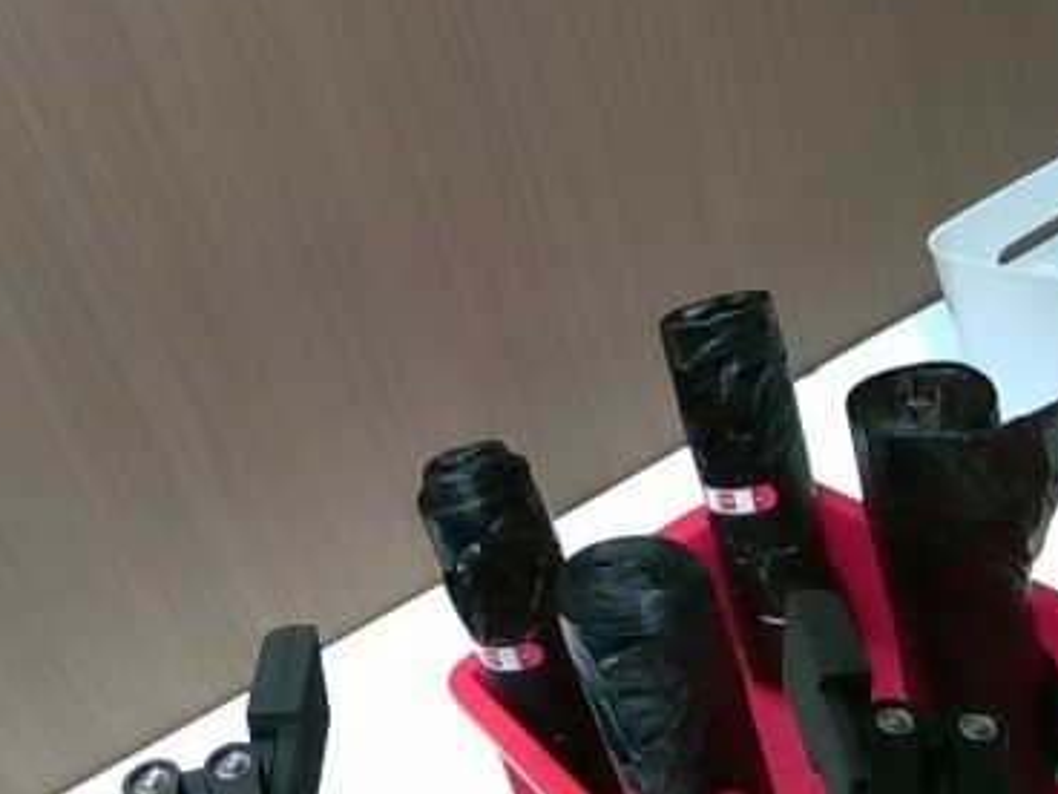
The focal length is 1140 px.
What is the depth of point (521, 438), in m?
0.632
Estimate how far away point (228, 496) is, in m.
0.558
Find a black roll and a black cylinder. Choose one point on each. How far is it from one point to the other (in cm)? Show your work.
Black roll: at (493, 536), depth ~ 37.9 cm
Black cylinder: at (639, 619), depth ~ 29.0 cm
Offset in the image plane ~ 3.9 cm
Depth offset = 37.9 - 29.0 = 8.9 cm
Distance = sqrt(offset in the image plane**2 + depth offset**2) = sqrt(3.9**2 + 8.9**2) = 9.7 cm
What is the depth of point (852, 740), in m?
0.155
